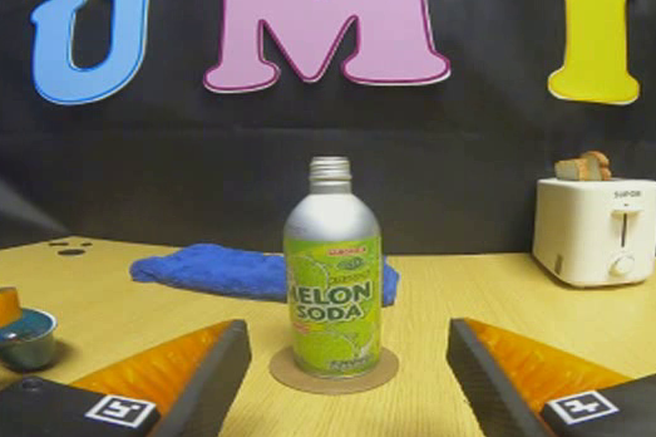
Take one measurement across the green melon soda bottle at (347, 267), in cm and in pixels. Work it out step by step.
Actual size ≈ 6.6 cm
Endpoints: (286, 272), (384, 265)
Size in pixels = √((384 − 286)² + (272 − 265)²) = 98 px
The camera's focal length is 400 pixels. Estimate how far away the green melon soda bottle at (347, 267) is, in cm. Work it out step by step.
Depth = focal length × actual size / size in pixels = 400 × 6.6 / 98 = 26.9 cm
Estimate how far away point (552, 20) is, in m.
0.509
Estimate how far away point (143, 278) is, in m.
0.478
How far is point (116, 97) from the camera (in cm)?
59.6
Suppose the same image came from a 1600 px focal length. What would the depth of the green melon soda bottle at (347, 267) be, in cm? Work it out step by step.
Depth = focal length × actual size / size in pixels = 1600 × 6.6 / 98 = 107.8 cm
